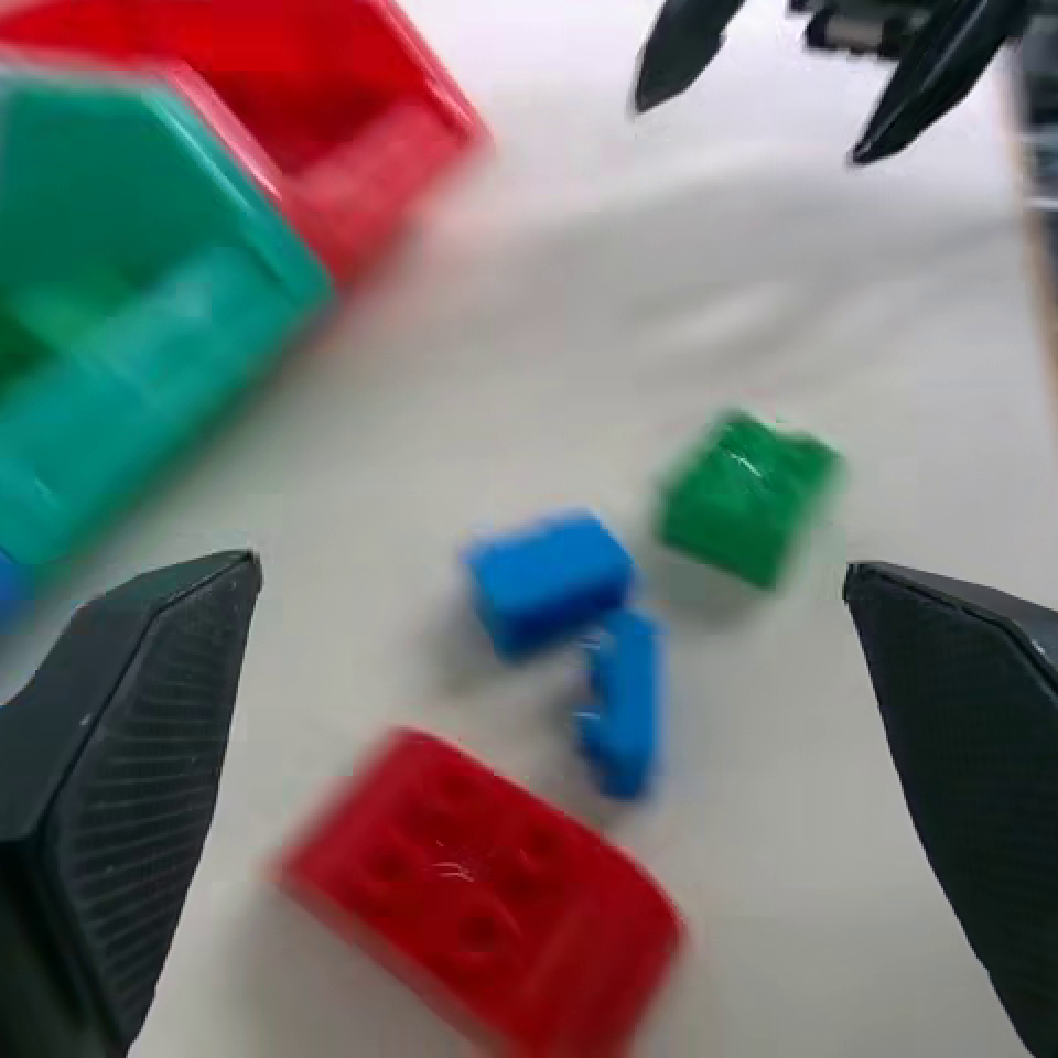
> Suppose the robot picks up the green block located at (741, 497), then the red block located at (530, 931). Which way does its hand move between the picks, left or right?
left
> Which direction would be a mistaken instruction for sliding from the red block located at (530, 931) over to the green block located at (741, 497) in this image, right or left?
left
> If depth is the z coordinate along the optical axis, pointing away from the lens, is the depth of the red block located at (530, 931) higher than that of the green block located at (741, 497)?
no
